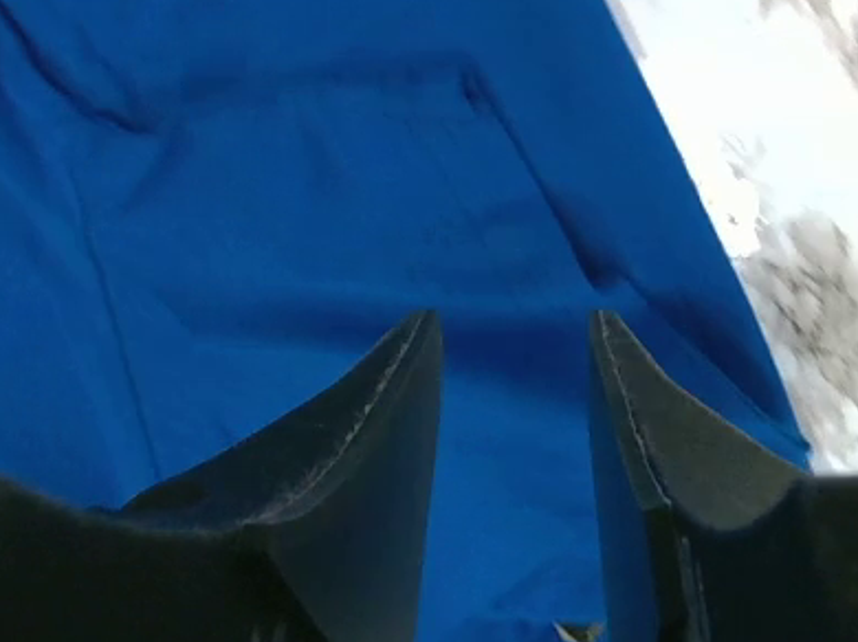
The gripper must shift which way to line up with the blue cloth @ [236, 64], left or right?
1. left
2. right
1. left

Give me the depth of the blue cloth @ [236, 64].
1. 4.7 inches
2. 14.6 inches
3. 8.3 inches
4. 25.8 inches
3. 8.3 inches

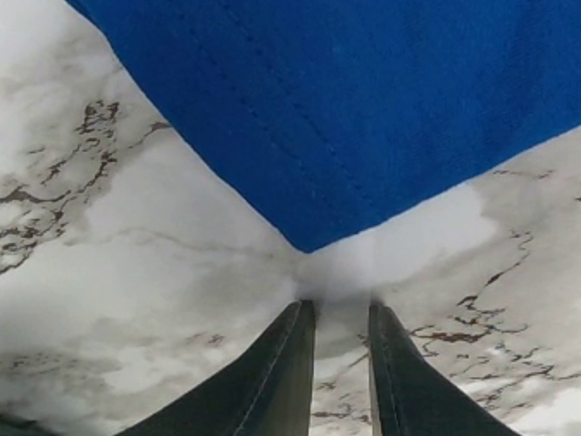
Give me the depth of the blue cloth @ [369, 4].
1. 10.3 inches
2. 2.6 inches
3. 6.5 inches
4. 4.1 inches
4. 4.1 inches

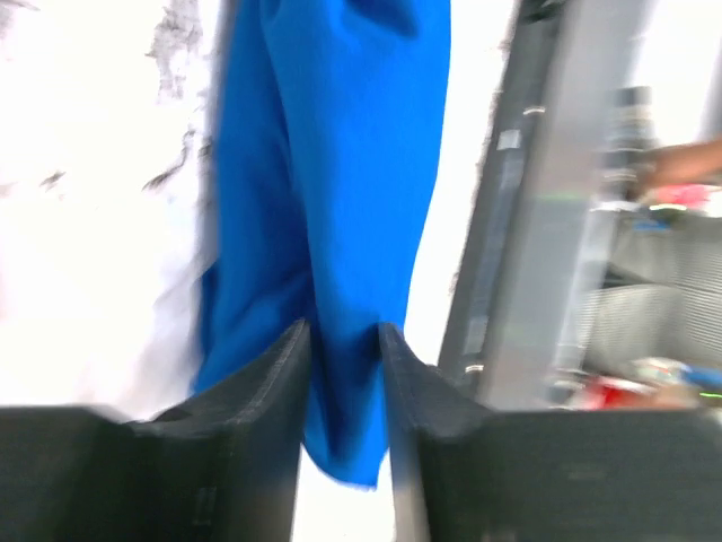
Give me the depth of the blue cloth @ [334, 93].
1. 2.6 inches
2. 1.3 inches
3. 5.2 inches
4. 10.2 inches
3. 5.2 inches

